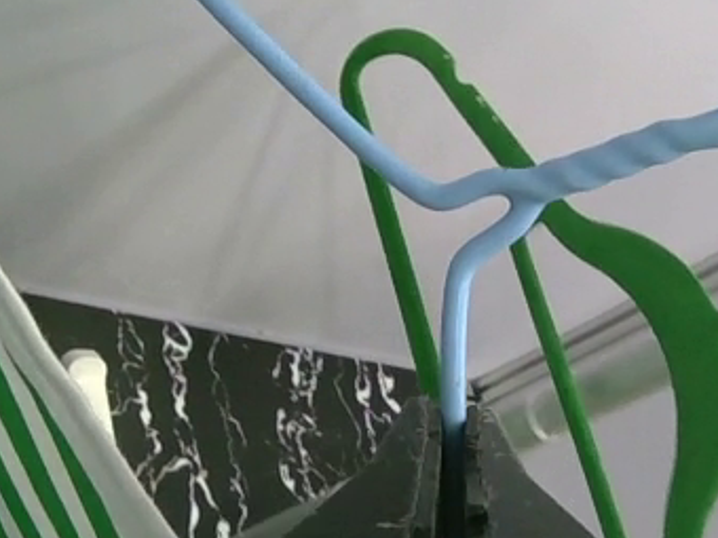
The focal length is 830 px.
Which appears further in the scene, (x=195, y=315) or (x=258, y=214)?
(x=195, y=315)

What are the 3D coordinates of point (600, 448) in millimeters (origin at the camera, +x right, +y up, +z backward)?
(284, -211, -933)

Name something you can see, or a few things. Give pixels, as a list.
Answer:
- blue wire hanger [499, 186]

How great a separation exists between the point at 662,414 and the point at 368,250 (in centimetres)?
42.0

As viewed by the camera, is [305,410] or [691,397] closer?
[691,397]

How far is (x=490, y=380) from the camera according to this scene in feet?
3.41

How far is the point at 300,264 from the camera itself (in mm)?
705

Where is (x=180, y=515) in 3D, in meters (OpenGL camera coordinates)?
(-0.135, -0.190, -0.645)

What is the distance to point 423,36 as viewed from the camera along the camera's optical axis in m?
0.49

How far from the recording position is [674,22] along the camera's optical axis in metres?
0.52

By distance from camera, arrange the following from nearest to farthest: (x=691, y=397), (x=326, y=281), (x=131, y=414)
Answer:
(x=691, y=397) → (x=131, y=414) → (x=326, y=281)

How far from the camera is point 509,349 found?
987 mm

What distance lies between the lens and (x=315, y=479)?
2.493 ft

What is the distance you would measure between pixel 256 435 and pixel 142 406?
11.0 cm

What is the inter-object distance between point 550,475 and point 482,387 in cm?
96.1

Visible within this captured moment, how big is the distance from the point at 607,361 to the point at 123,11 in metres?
0.30

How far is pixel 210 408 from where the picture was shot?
71.7 centimetres

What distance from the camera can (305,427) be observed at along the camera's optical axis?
781 mm
